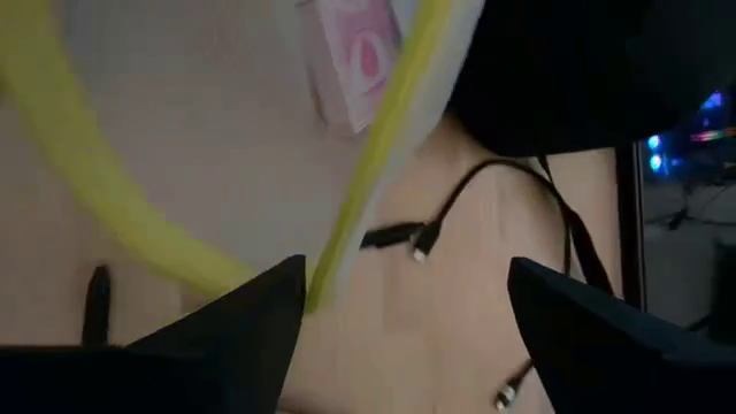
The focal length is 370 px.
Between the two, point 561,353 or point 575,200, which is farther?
point 575,200

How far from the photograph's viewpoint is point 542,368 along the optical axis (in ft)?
0.290

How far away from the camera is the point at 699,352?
0.057 meters

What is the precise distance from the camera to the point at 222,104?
0.217 meters

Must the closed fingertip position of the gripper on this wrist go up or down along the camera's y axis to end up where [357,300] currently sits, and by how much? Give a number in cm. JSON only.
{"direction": "down", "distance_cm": 4.6}

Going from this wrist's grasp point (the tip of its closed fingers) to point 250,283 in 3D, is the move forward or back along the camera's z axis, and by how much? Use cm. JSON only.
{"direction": "back", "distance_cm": 2.4}

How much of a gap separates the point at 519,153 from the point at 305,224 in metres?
0.191

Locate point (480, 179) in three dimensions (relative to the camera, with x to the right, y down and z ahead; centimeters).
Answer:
(9.5, -2.5, 32.6)

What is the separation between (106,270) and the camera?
0.613ft

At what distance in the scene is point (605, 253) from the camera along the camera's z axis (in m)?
0.430

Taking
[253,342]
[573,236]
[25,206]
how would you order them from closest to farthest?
[253,342], [25,206], [573,236]

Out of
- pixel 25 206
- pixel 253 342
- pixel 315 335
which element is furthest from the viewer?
pixel 315 335

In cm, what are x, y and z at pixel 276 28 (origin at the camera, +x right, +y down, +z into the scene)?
(-6.0, -11.4, 23.5)

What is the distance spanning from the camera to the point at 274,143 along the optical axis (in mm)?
234

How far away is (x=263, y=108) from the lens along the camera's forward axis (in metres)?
0.230

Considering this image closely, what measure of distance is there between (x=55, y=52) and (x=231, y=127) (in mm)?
86

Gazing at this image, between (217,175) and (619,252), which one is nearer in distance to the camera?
(217,175)

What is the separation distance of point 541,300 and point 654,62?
214mm

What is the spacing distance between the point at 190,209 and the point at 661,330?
21.0 cm

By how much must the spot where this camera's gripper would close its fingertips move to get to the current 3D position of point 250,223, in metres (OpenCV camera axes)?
(-0.083, -0.009, 0.116)

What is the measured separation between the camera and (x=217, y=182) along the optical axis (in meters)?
0.216

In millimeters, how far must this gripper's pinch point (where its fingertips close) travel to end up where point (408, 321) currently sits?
186

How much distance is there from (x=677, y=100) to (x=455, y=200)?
159mm

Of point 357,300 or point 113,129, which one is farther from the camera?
point 357,300

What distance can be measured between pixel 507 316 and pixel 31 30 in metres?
0.376

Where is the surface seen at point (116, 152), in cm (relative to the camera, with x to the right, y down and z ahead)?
(-13.1, -2.9, 19.0)

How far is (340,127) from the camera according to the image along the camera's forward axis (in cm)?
25.6
